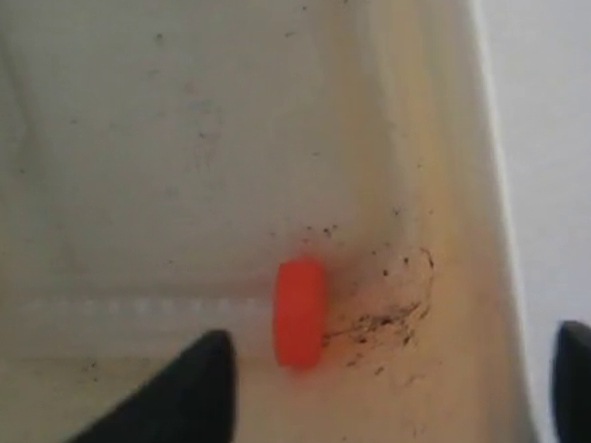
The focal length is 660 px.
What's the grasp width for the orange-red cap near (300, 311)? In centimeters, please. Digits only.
1.8

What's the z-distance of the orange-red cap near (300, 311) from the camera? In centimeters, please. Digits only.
22.2

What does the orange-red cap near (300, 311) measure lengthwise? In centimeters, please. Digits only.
3.9

